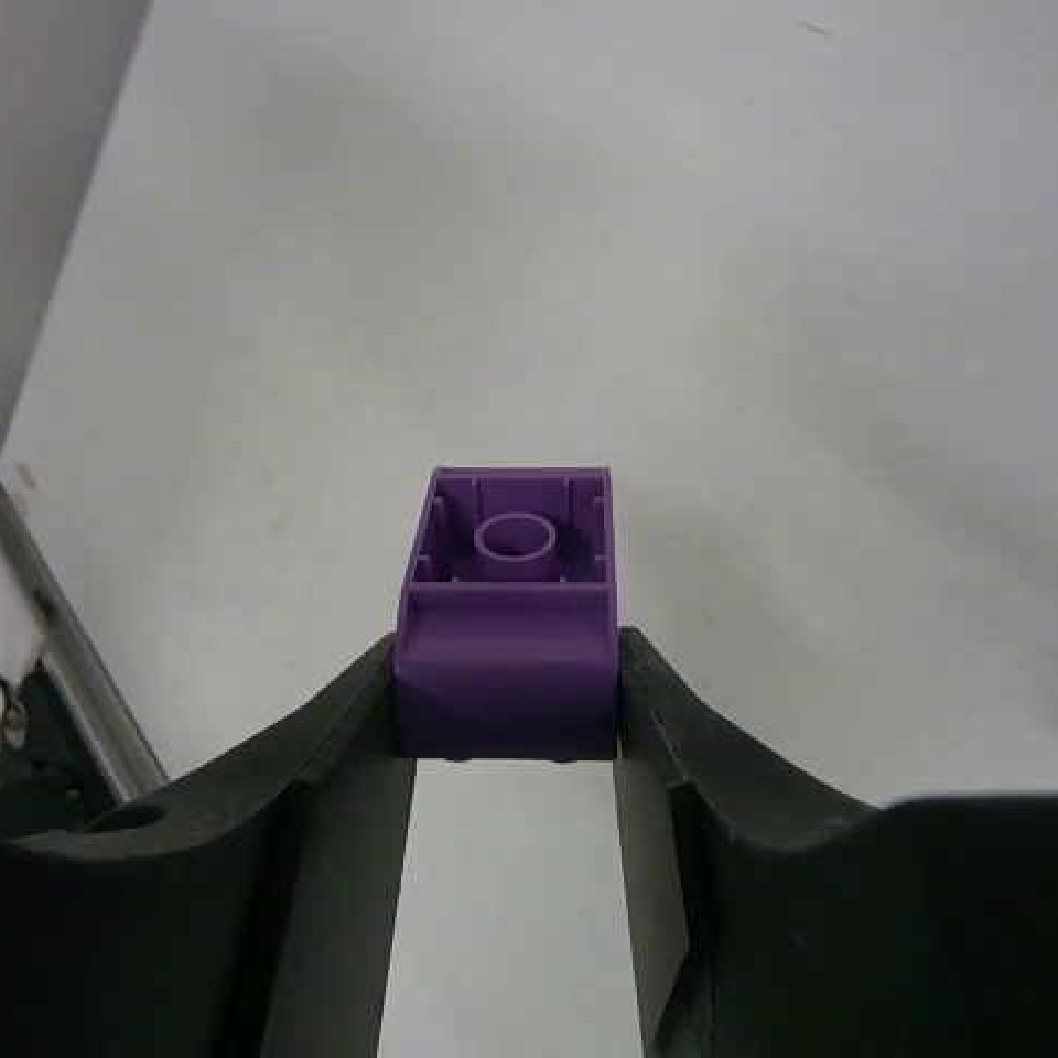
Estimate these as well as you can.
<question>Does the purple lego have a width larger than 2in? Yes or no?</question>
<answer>no</answer>
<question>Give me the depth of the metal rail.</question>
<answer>21.2in</answer>
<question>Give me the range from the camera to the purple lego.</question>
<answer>5.2in</answer>
